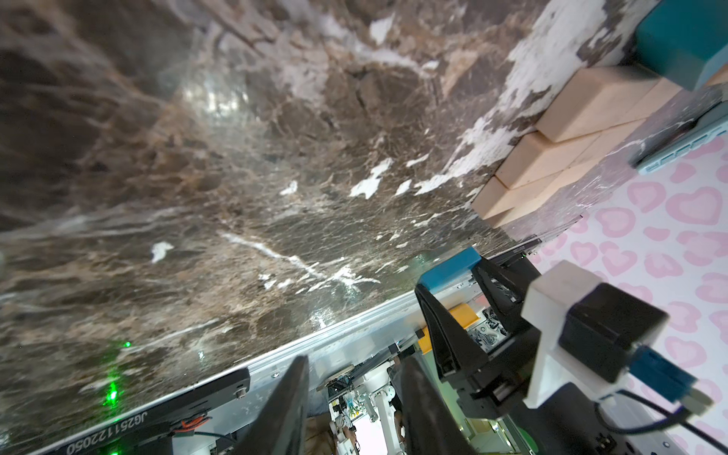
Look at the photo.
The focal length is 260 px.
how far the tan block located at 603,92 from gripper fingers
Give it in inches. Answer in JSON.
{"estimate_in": 6.3}

